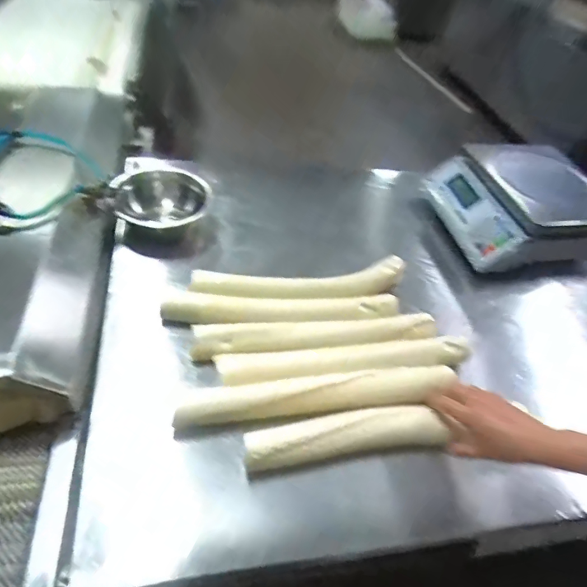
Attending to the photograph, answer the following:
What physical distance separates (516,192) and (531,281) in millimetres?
226

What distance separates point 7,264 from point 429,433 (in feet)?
1.980

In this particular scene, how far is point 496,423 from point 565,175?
0.733 meters

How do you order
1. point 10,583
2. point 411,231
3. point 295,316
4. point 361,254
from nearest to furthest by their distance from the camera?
1. point 10,583
2. point 295,316
3. point 411,231
4. point 361,254

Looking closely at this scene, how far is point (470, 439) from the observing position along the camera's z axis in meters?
0.540

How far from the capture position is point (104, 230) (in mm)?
719

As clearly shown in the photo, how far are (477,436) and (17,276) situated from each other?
631mm

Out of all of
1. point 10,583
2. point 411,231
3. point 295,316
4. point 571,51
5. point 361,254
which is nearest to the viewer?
point 10,583

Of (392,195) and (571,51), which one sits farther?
(571,51)

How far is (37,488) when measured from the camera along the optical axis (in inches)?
19.75

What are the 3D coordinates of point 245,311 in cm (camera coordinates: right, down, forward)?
(-7.3, 2.7, 67.8)

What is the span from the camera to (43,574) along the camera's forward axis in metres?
0.446

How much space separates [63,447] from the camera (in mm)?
531

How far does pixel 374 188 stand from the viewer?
1.025 metres

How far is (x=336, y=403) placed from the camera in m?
0.594

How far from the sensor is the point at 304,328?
68.3 centimetres

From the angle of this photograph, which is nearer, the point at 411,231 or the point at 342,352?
the point at 342,352

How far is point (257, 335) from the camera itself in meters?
0.654

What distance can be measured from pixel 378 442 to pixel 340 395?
7.5cm

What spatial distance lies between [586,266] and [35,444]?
37.85 inches

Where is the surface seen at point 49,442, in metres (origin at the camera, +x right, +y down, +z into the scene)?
(-0.291, 0.178, 0.536)

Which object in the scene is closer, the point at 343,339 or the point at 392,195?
the point at 343,339

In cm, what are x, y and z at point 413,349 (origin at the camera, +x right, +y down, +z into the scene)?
(17.5, 8.1, 65.3)
